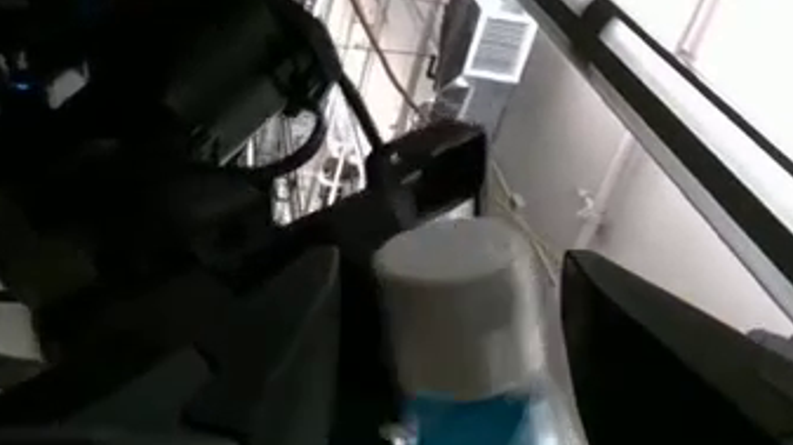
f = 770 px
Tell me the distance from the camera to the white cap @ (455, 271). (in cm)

11.3 centimeters

